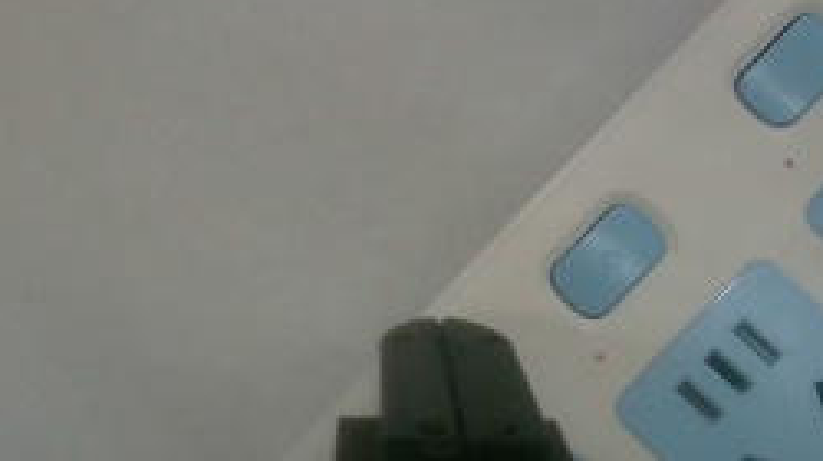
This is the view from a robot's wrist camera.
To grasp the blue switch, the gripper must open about 0.011 metres.
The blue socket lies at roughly 0.110 metres from the camera.
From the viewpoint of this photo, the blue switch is 0.113 metres away.
